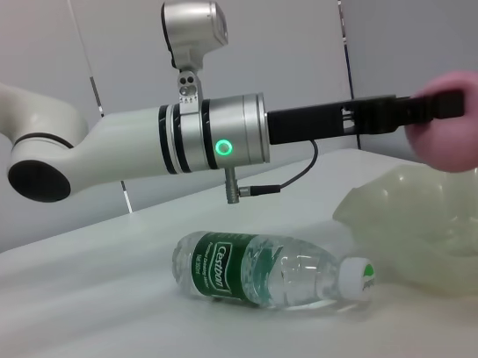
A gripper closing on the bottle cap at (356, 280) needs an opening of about 28 mm.
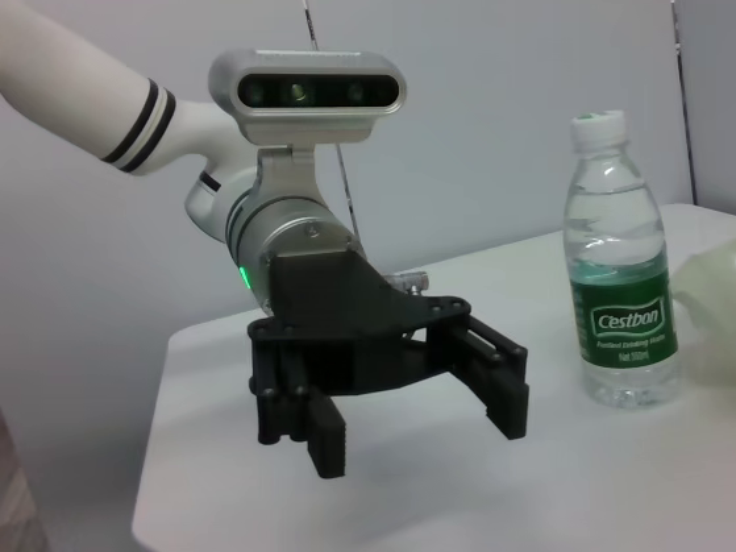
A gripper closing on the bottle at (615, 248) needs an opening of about 56 mm.
